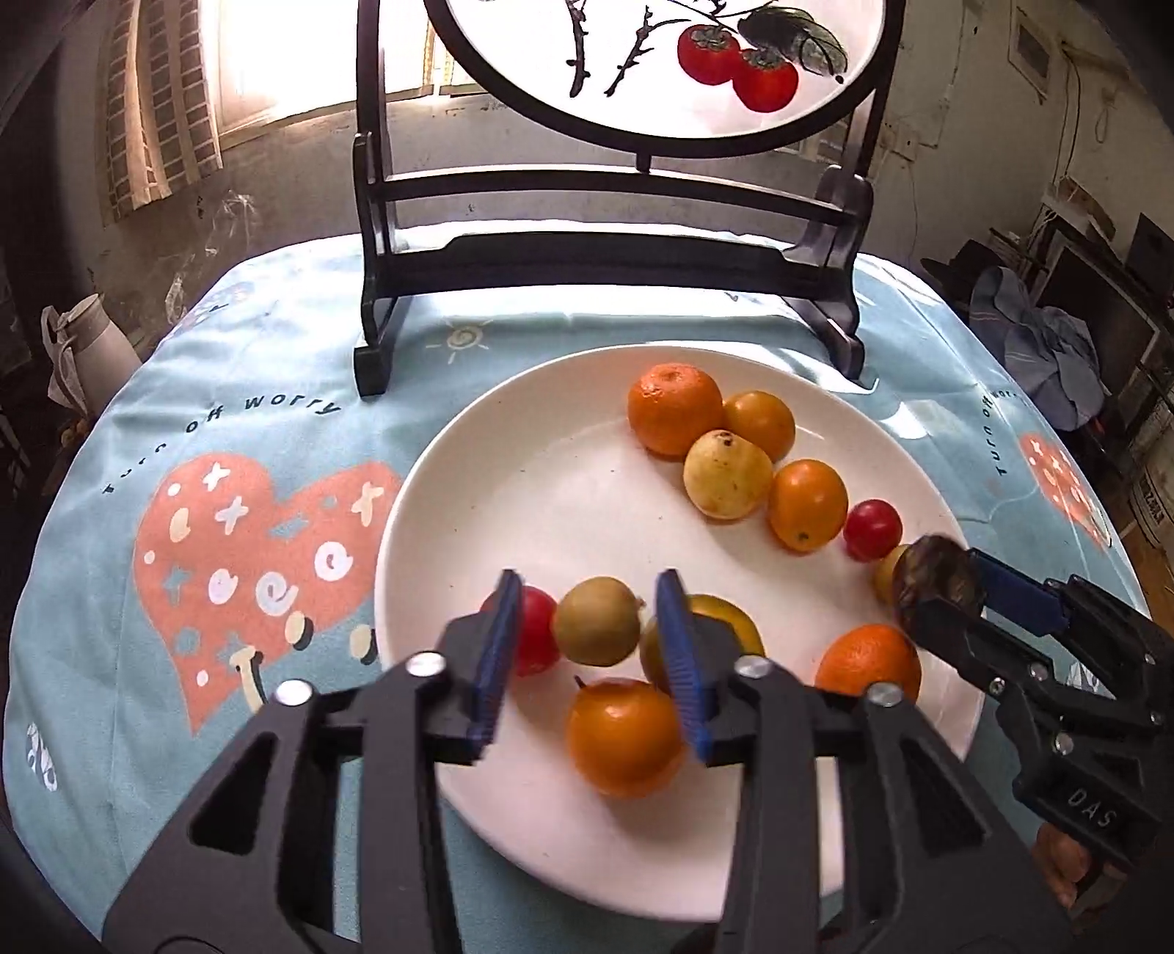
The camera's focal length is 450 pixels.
If this photo were rotated 180 degrees, would the dark purple-brown fruit at (x=935, y=581) end up right of centre?
no
If this picture were rotated 180 degrees, would the small yellow-brown fruit at (x=595, y=621) end up to the right or left of the dark purple-brown fruit at (x=935, y=581)?
right
